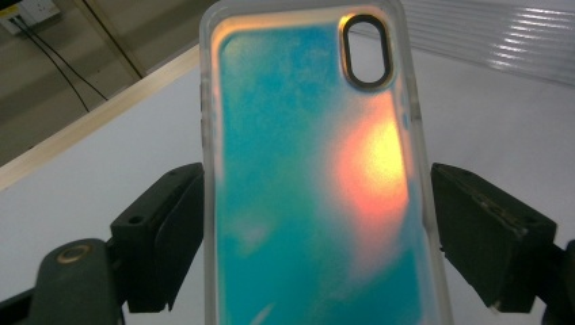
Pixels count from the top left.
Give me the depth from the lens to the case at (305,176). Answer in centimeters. roughly 8.7 centimeters
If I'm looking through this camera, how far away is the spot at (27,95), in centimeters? roughly 108.5 centimeters
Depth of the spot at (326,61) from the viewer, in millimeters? roughly 93 millimeters
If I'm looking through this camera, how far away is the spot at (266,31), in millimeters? roughly 95 millimeters
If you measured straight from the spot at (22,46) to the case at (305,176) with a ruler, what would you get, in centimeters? roughly 138.1 centimeters
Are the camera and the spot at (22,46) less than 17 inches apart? no
